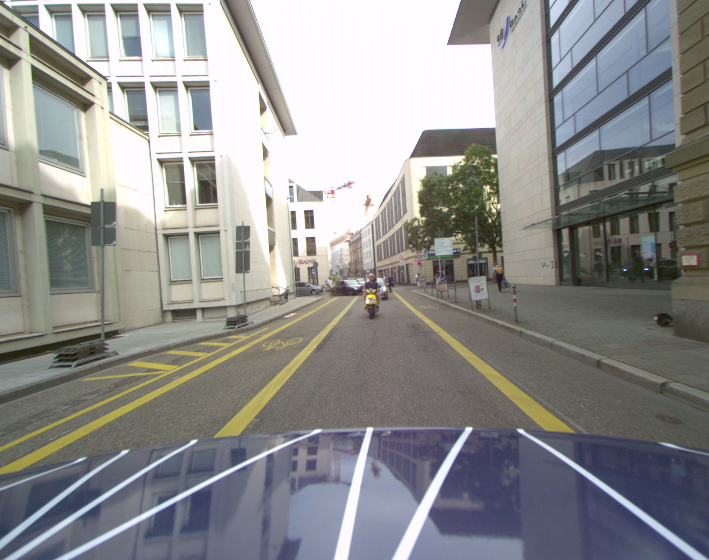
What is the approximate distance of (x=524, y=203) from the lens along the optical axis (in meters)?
19.8

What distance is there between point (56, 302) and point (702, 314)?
48.4 feet

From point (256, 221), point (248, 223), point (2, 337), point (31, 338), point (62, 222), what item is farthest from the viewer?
point (256, 221)

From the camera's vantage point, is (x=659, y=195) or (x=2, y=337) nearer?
(x=2, y=337)

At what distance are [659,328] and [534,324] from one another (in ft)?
8.40

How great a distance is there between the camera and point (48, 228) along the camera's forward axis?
9.21m

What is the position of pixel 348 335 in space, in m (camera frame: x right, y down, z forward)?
(-0.14, 1.65, 8.78)

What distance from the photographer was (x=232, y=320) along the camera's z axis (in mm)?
10856

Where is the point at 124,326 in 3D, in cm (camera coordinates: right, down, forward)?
(-790, 160, 1057)

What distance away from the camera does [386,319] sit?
1127 centimetres

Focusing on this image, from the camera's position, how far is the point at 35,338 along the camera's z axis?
8107 mm

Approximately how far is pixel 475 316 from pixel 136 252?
13096 millimetres

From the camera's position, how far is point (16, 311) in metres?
7.91

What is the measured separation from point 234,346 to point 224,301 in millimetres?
4717

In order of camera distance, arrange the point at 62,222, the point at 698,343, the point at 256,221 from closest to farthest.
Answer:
1. the point at 698,343
2. the point at 62,222
3. the point at 256,221

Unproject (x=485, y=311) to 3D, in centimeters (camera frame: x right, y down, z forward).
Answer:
(494, 120, 1072)

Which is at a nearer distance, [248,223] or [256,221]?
[248,223]

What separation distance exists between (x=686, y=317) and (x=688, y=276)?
27.5 inches

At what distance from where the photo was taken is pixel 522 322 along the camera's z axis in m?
8.08

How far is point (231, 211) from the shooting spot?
13.1m

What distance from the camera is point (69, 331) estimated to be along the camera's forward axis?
30.0 ft

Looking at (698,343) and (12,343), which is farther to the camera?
(12,343)

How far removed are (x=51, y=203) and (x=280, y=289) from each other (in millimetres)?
12879
